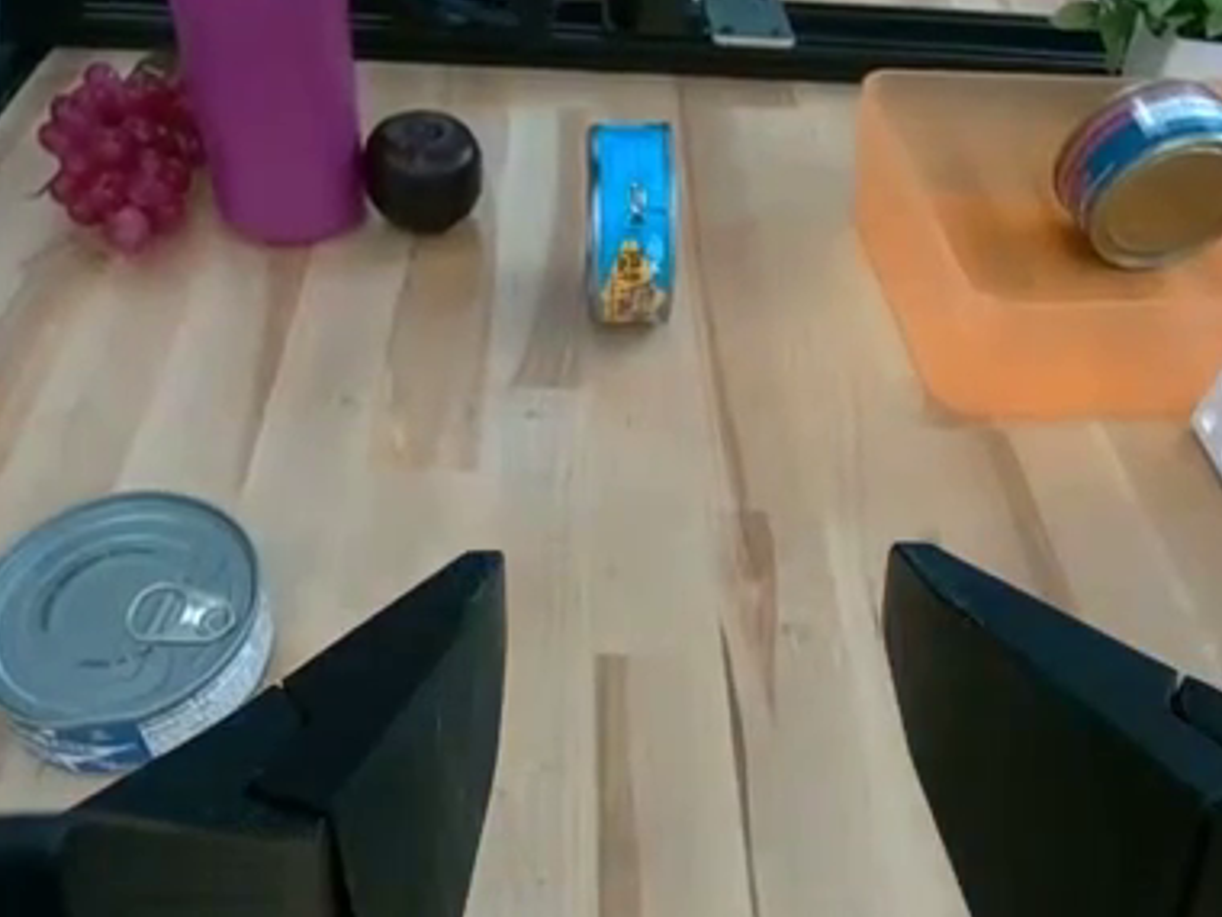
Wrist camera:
viewer distance to the pink bottle (metres):
0.428
the dark plum - width (metres):
0.056
the translucent orange tray vs the can closest:
translucent orange tray
